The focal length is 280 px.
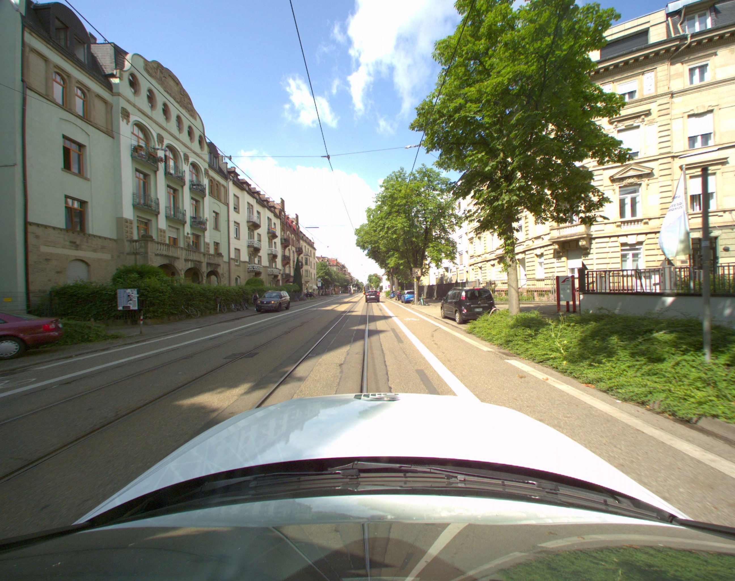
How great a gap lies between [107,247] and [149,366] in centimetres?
1815

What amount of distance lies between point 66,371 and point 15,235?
14.0 metres

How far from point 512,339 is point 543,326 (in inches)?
33.2

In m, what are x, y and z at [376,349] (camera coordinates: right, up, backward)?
(0.09, -1.56, -7.24)

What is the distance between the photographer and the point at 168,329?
1302cm

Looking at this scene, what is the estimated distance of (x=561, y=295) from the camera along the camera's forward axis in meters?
13.4

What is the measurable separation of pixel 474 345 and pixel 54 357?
465 inches

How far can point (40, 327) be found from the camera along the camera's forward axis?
25.9 feet

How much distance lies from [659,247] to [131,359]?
1792cm

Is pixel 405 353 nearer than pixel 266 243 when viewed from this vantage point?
Yes

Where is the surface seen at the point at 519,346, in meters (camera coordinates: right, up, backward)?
(3.71, -1.44, -6.95)

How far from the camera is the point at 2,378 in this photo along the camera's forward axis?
572 cm

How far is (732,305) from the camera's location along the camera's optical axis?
663 cm

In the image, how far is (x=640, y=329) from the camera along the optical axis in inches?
183

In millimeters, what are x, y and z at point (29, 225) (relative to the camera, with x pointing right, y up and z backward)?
(-17499, 3181, -14031)

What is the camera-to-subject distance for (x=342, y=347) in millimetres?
7502

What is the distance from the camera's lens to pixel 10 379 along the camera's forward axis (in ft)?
18.7

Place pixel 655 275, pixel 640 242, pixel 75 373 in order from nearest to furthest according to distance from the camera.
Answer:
pixel 75 373 → pixel 655 275 → pixel 640 242

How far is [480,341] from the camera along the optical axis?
850 cm

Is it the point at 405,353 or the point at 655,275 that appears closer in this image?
the point at 405,353

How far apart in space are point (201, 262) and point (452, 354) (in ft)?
84.5

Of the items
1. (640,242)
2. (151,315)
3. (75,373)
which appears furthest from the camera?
(640,242)
